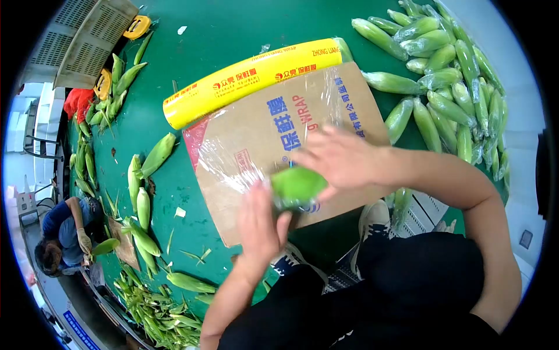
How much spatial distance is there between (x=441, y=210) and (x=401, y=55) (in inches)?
23.77

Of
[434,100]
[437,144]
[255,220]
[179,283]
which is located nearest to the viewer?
[255,220]

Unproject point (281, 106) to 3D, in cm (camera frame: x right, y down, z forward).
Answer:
(0.8, -13.6, 34.1)

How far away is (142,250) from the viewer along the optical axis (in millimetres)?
623

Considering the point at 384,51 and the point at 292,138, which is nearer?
the point at 292,138

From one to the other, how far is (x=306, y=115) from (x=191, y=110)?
0.806 ft

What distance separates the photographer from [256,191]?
0.292 m

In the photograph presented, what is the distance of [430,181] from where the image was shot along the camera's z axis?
211 mm

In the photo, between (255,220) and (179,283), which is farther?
(179,283)

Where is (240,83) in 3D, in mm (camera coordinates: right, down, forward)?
(-76, -187, 326)

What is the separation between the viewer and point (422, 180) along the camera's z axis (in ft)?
0.715

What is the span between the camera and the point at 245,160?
14.33 inches

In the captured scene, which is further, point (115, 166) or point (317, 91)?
point (115, 166)

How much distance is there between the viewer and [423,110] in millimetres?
417

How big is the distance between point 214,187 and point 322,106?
28.5cm

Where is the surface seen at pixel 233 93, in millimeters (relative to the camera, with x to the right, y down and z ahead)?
(-92, -169, 338)

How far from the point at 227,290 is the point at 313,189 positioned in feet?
0.835

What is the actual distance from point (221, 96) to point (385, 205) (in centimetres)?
55.2

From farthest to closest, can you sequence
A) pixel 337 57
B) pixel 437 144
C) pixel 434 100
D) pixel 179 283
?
pixel 179 283, pixel 437 144, pixel 434 100, pixel 337 57

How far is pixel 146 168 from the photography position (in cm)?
56.5

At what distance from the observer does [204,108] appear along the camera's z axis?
1.139 ft

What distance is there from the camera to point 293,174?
0.304 m

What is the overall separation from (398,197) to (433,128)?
0.902ft
